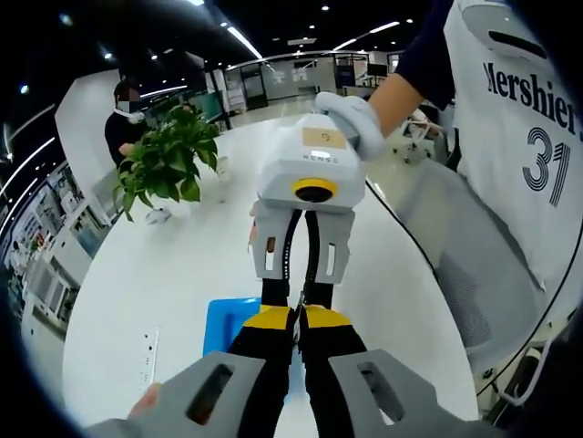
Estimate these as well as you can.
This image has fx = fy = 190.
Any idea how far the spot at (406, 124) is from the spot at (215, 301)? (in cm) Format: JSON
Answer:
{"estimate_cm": 238.7}
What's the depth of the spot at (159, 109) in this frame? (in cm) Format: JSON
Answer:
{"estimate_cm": 375.5}
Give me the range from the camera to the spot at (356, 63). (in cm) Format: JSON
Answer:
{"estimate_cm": 406.4}
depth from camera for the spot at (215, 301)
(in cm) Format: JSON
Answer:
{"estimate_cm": 27.6}
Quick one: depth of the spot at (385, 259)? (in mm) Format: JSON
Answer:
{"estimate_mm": 346}
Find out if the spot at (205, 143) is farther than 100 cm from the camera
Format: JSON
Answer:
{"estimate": false}
